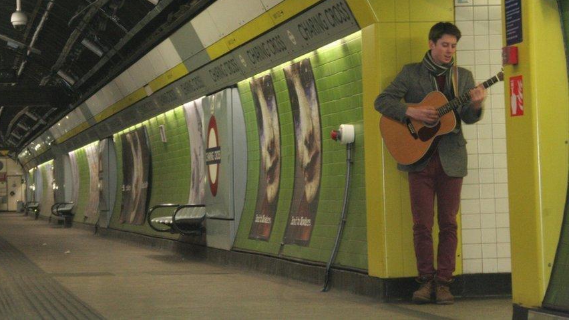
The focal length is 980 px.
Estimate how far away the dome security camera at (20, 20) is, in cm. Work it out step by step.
Edges: (19, 10), (19, 28)
True size ≈ 29.3 cm
Apparent size = 28 - 10 = 18 px
Depth = focal length * true size / apparent size = 980 * 29.3 / 18 = 1595.2 cm
